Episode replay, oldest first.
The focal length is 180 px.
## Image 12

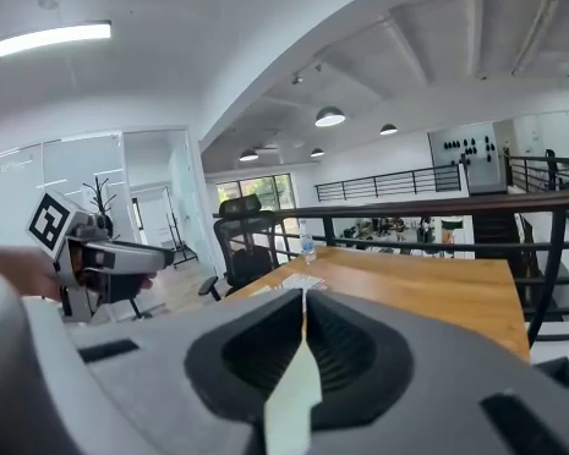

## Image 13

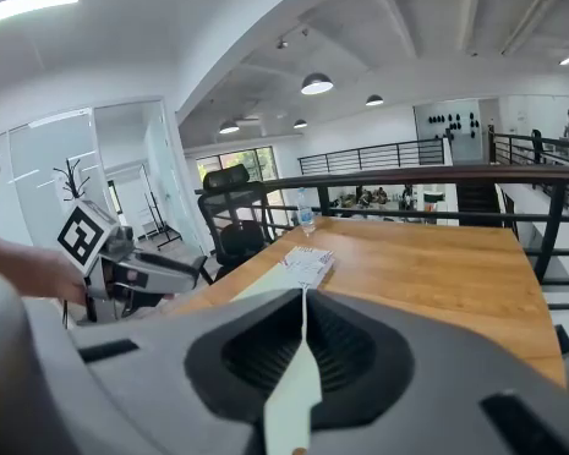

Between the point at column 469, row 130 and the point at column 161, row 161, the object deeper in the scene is the point at column 469, row 130.
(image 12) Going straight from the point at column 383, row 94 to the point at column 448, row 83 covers 2.08 m.
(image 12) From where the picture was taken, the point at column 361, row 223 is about 7.40 m away.
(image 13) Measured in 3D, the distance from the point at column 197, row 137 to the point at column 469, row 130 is 9.07 m.
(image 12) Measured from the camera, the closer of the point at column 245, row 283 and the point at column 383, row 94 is the point at column 245, row 283.
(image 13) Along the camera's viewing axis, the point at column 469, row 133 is 4.07 m out.
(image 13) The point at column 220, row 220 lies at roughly 1.40 m from the camera.
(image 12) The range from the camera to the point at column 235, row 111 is 1.83 m.
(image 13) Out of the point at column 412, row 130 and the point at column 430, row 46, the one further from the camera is the point at column 412, row 130.
